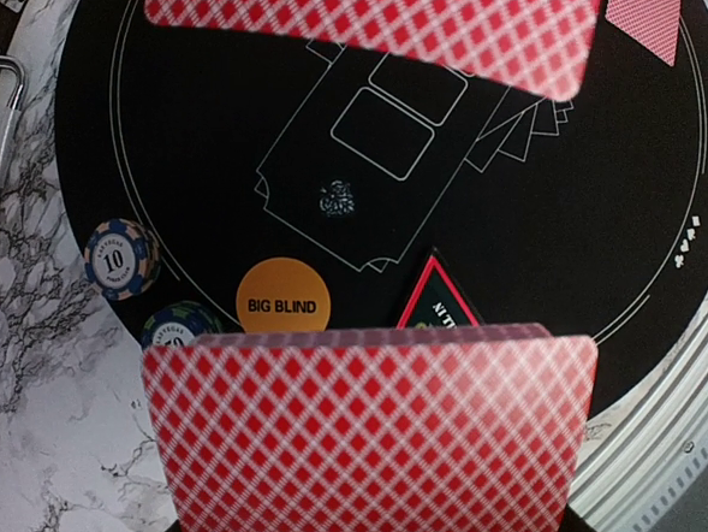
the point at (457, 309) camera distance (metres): 0.204
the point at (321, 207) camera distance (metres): 0.203
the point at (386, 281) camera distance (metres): 0.206
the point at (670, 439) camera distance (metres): 0.223
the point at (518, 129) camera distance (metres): 0.202
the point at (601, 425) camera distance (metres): 0.218
